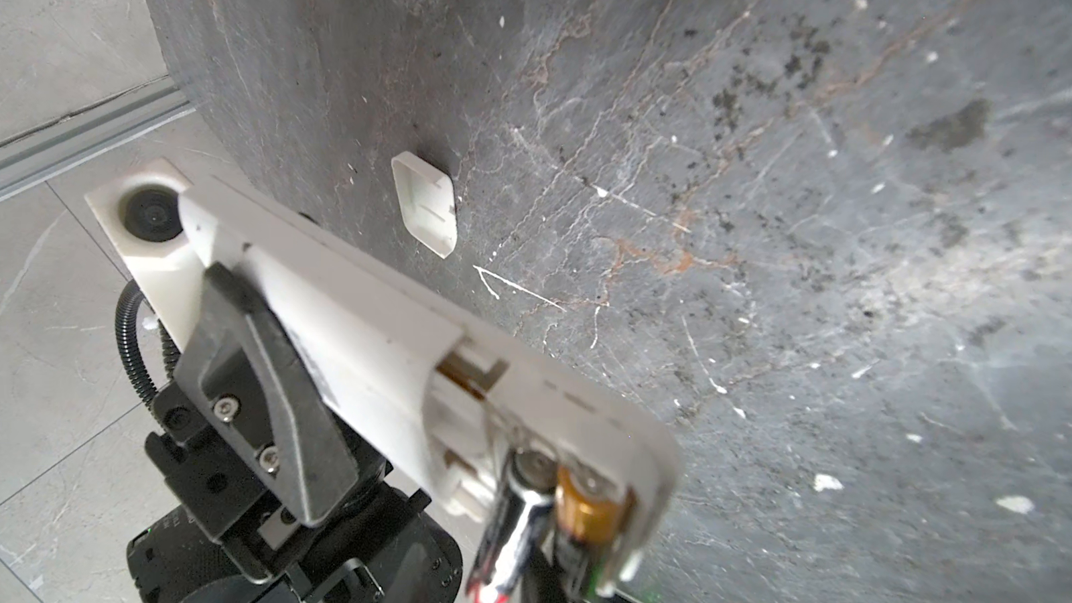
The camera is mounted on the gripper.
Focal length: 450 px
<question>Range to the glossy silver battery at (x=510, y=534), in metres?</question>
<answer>0.08 m</answer>
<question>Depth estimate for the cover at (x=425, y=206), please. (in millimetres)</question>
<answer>268 mm</answer>
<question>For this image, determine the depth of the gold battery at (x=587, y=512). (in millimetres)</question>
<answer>62 mm</answer>
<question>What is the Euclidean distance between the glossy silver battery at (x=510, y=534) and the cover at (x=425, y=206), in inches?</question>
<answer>9 in</answer>
